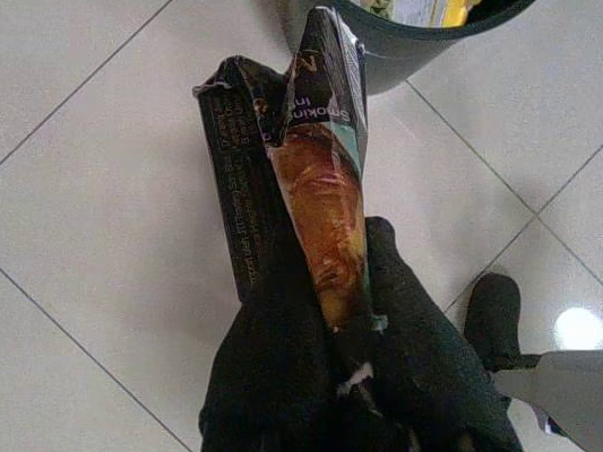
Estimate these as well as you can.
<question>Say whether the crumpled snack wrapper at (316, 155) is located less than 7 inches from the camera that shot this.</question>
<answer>yep</answer>
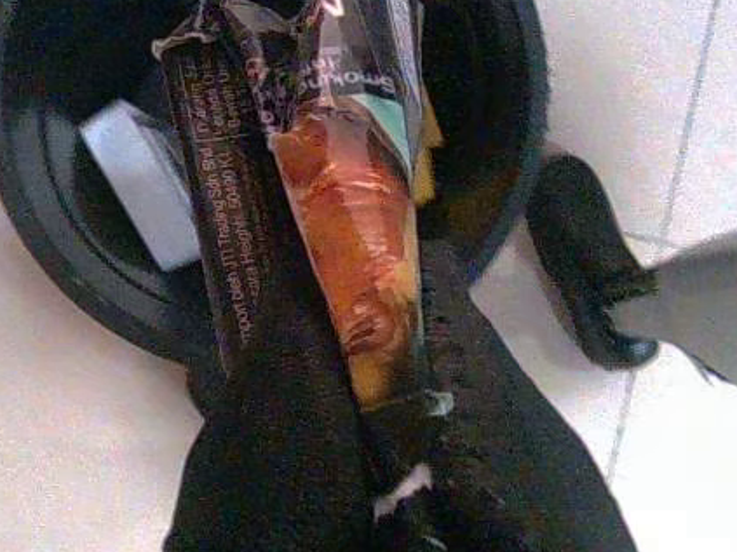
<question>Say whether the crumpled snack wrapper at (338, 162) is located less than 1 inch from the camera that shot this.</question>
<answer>nope</answer>
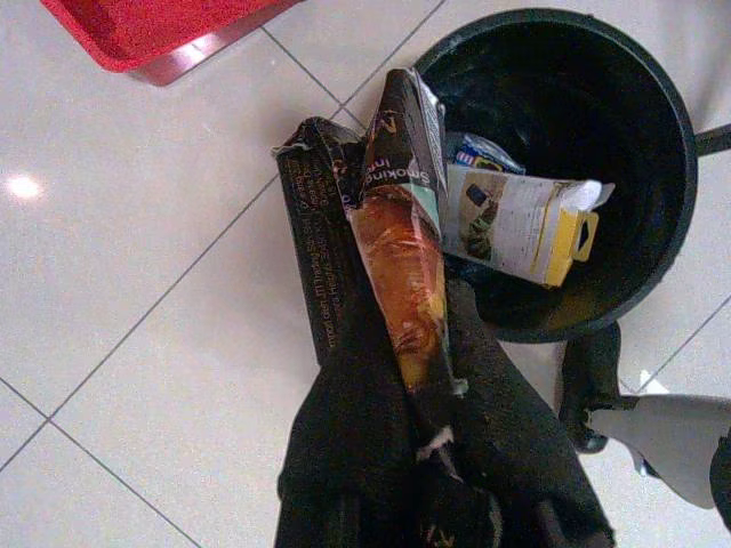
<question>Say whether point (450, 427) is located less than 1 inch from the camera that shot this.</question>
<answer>nope</answer>
